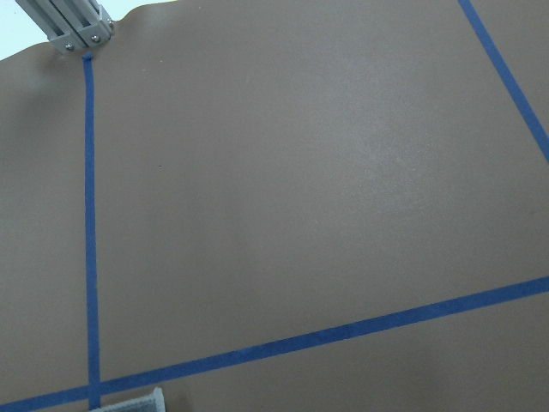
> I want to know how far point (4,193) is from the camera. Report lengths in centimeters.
40.6
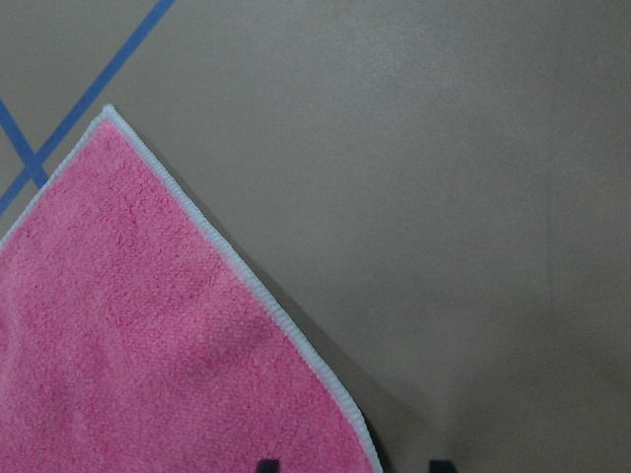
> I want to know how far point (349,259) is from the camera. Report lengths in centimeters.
18.7
